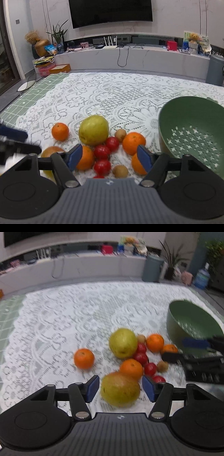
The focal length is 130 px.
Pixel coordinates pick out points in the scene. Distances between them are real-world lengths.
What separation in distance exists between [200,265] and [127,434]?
3.05m

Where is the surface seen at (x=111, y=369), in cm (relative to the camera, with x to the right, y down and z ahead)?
(-0.1, 5.5, 27.6)

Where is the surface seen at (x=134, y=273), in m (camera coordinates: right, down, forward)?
(0.313, -1.023, 1.635)

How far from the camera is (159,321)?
0.40 meters

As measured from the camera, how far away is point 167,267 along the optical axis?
1663 millimetres

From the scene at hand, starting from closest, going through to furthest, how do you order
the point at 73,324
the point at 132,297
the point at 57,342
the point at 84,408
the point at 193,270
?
the point at 84,408 → the point at 57,342 → the point at 73,324 → the point at 132,297 → the point at 193,270

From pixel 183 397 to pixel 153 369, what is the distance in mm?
176

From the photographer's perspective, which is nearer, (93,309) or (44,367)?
(44,367)

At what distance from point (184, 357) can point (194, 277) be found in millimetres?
2833

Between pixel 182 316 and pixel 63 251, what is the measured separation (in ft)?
5.95

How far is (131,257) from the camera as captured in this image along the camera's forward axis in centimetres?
144.4

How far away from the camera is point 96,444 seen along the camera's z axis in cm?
4.0

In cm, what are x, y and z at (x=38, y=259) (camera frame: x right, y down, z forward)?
(-102.1, -114.9, 125.5)

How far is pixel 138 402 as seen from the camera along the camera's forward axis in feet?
0.74

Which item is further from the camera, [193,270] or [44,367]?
[193,270]

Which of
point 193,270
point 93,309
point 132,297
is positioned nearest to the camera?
point 93,309

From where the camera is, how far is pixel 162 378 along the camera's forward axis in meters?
0.24

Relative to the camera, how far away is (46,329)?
33.6 cm

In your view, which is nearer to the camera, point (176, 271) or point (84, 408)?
point (84, 408)

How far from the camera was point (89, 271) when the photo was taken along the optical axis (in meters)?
1.48

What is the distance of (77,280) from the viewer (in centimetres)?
145.9

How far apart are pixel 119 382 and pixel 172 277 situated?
2298mm

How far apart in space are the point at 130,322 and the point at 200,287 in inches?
98.49
